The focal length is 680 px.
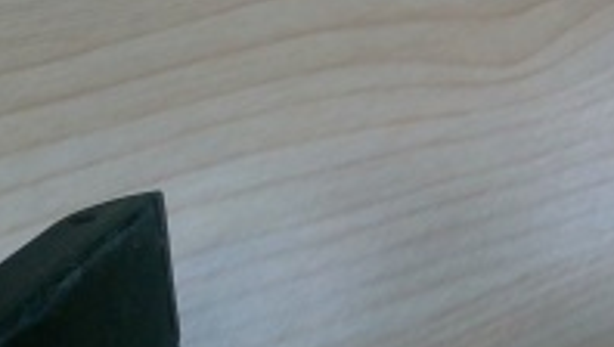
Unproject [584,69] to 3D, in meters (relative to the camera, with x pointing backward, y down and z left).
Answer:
(-0.146, -0.024, -0.063)

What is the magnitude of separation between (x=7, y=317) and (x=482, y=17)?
125 millimetres

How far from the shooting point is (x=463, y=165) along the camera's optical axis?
134 mm

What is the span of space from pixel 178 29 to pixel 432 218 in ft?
0.24

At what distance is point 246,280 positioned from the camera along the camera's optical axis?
12.5 centimetres

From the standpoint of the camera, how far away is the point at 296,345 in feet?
0.38

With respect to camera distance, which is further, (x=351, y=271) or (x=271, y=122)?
(x=271, y=122)

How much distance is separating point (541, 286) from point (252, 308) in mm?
52

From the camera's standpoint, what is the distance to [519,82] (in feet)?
0.48

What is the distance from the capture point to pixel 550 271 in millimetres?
120

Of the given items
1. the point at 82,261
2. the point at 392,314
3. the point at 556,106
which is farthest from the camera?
the point at 556,106

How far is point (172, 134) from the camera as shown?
144 millimetres

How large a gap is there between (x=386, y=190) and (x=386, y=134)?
0.01m

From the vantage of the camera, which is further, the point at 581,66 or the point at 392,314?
the point at 581,66

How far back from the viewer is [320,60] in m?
0.15

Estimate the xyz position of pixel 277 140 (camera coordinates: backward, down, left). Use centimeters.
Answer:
(-14.1, -0.7, 0.5)

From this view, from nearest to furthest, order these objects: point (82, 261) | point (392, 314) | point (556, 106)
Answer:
point (82, 261), point (392, 314), point (556, 106)

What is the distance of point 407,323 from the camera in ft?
0.38

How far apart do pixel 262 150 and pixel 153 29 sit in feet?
0.14

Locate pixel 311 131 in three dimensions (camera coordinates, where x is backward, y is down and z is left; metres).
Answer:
(-0.142, -0.009, -0.002)

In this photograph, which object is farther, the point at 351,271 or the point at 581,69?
the point at 581,69

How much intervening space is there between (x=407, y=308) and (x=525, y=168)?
0.04m

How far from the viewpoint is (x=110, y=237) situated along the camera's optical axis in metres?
0.08
